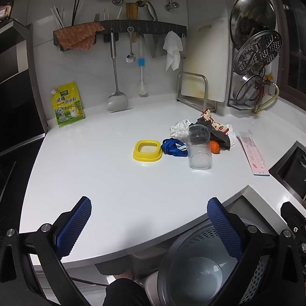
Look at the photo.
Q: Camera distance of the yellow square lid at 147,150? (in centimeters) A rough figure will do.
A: 36 cm or so.
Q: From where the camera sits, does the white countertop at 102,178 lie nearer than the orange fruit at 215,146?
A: yep
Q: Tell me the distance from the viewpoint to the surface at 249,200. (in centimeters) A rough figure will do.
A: I'd estimate 26 cm.
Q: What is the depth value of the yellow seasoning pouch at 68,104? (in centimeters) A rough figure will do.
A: Maybe 52 cm.
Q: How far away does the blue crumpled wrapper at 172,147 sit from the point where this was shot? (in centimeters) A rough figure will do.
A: Its depth is about 34 cm.
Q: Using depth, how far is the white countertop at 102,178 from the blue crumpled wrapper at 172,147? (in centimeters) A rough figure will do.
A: Estimated: 18 cm.
